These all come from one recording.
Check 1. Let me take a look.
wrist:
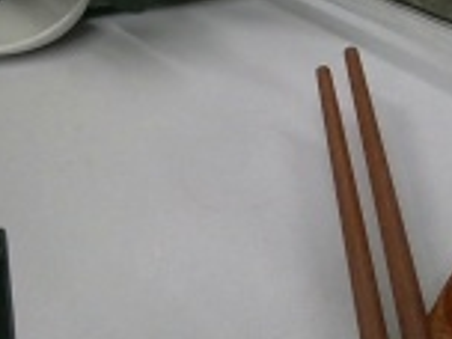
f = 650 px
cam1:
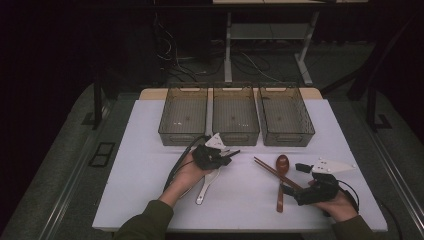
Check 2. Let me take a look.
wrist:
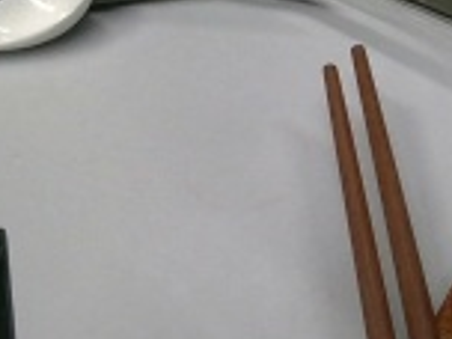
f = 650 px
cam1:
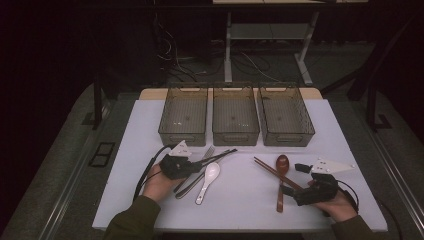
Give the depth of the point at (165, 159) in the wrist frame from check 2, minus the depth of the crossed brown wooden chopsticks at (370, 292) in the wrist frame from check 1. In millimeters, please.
71 mm.
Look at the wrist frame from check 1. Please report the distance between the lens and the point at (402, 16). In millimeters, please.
250 mm.
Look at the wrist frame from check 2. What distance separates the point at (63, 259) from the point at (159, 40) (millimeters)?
111 mm.
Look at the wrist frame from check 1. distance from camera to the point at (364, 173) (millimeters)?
194 mm.
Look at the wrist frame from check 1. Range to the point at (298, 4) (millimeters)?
269 mm.
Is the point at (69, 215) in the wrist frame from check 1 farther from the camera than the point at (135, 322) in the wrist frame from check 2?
Yes.
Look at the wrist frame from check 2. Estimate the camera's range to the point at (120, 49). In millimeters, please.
265 mm.
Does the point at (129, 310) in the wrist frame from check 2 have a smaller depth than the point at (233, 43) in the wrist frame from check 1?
Yes.
